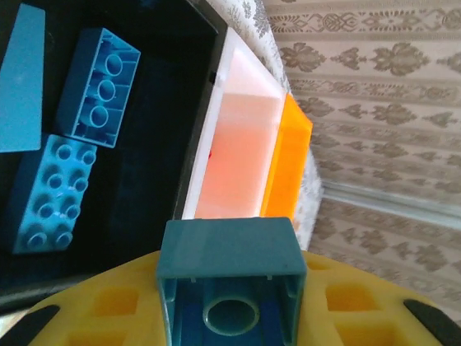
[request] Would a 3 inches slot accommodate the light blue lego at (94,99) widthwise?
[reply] yes
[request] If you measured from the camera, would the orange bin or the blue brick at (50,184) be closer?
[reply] It looks like the blue brick is nearer.
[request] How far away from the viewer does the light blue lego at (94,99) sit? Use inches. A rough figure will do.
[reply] That's 7 inches.
